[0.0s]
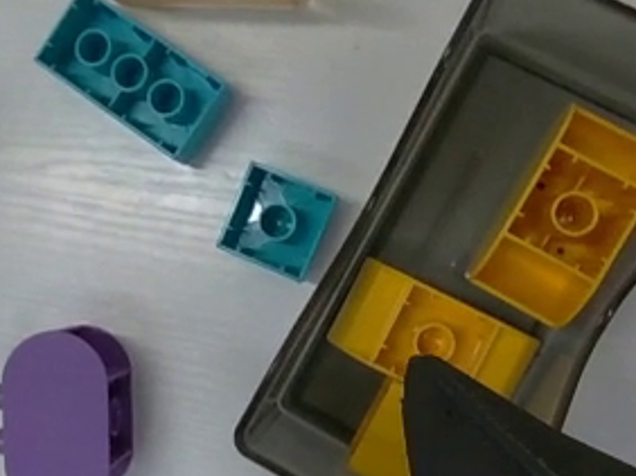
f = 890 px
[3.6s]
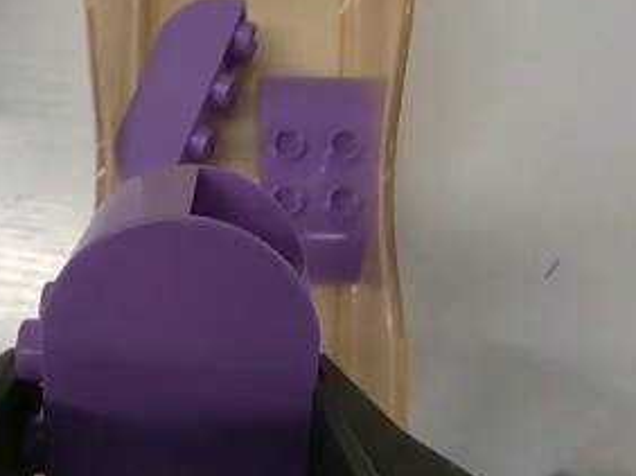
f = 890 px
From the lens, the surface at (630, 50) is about 287 mm away.
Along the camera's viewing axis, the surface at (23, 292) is 267 mm out.
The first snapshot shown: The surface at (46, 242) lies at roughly 323 mm from the camera.
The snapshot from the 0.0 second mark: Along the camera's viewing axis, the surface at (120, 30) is 308 mm out.
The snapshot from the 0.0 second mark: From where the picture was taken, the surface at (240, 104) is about 320 mm away.
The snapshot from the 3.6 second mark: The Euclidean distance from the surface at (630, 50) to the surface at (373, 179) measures 96 mm.
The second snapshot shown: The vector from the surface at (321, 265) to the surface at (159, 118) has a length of 62 mm.
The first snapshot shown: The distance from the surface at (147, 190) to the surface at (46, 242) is 44 mm.
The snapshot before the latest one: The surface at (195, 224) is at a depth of 320 mm.
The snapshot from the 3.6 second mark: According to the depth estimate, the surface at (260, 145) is 253 mm from the camera.
